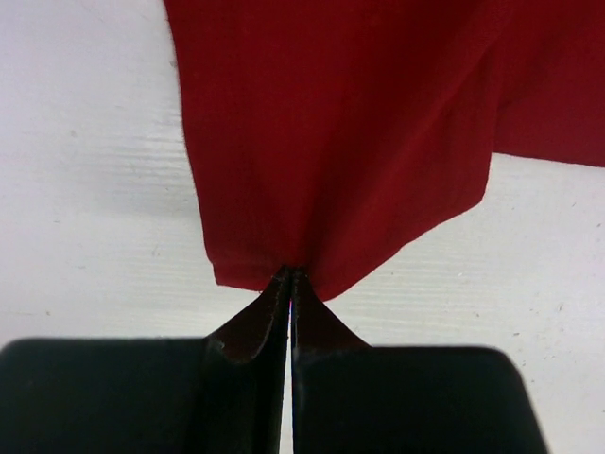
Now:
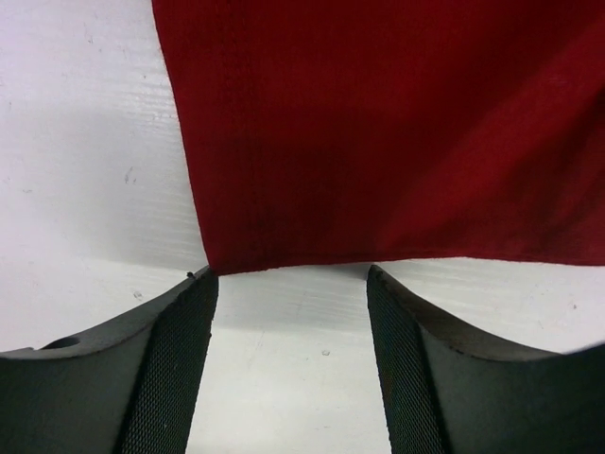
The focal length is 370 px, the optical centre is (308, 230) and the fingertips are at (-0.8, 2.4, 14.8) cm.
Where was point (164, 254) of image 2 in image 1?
[178, 303]
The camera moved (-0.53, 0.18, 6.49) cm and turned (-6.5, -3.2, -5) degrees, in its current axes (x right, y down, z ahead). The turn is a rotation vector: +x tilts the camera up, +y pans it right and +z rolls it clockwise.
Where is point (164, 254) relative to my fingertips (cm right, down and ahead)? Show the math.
Match in image 1: (178, 303)
Lens distortion: small
With the camera's turn undone = (178, 303) rotated by (6.5, 3.2, 5) degrees = (199, 249)
Disparity in x = 199 - 164 = 35 px
Pixels from centre = 199 - 308 = -109 px
Depth = (focal length * move right - pixels from centre * move ahead) / disparity = (370 * (-0.53) - (-109) * 6.49) / 35 = (-196.1 - (-707.41)) / 35 = 511.31 / 35 = 14.6 cm
Right of the camera = (x - centre x) * depth / focal length = (164 - 308) * 14.6 / 370 = -5.7 cm
Down from the camera = (y - centre y) * depth / focal length = (254 - 230) * 14.6 / 370 = 0.9 cm
Offset = (right, down, depth) - fingertips = (-5.7, 0.9, 14.6) - (-0.8, 2.4, 14.8) = (-4.9, -1.5, -0.2) cm
Between the fingers? maybe
